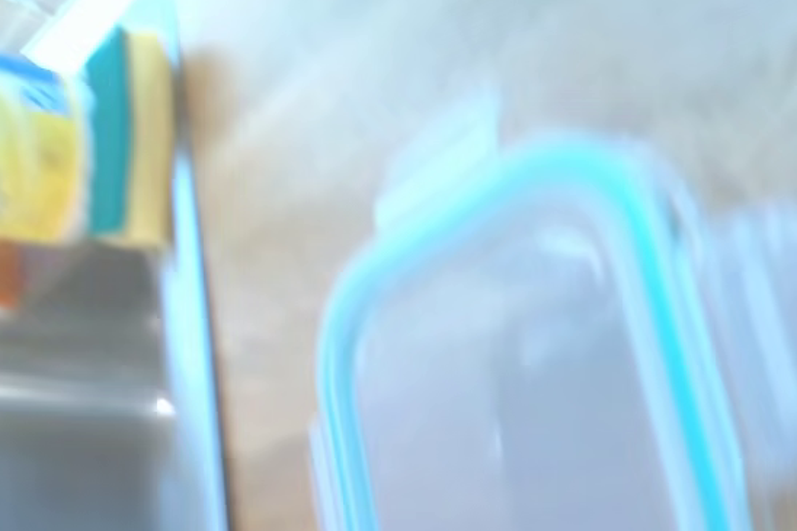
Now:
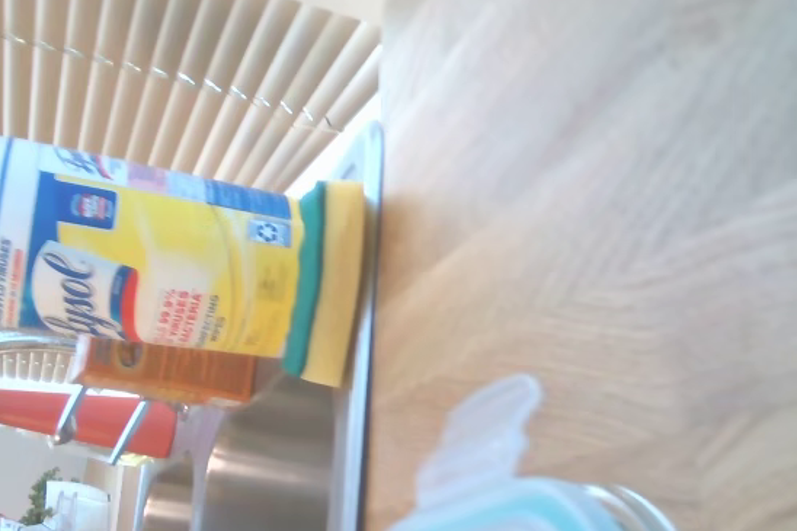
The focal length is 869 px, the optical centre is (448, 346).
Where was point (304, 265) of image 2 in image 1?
[104, 123]
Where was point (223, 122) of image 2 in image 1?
out of view
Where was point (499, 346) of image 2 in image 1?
[360, 151]
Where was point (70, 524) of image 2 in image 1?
out of view
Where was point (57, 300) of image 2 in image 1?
out of view
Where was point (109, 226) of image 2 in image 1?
out of view
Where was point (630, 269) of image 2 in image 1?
[495, 47]
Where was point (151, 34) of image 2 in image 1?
out of view
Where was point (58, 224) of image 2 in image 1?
out of view
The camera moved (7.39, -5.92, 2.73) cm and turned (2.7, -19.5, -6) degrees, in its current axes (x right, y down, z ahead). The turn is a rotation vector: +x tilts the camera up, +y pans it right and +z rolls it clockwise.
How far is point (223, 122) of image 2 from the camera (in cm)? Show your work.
In image 1: out of view, so can't triangulate
Depth by eye ≈ 74.7 cm
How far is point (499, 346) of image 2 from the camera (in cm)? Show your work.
In image 1: (360, 151)
Lens distortion: small
Corrected for the turn = (360, 151) rotated by (-2.7, 19.5, 6) degrees = (679, 197)
Disparity in x = 679 - 499 = 180 px
Pixels from centre = 679 - 448 = 231 px
Depth = (focal length * move right - pixels from centre * move ahead) / disparity = (869 * 7.39 - 231 * 2.73) / 180 = (6421.91 - 630.63) / 180 = 5791.28 / 180 = 32.2 cm
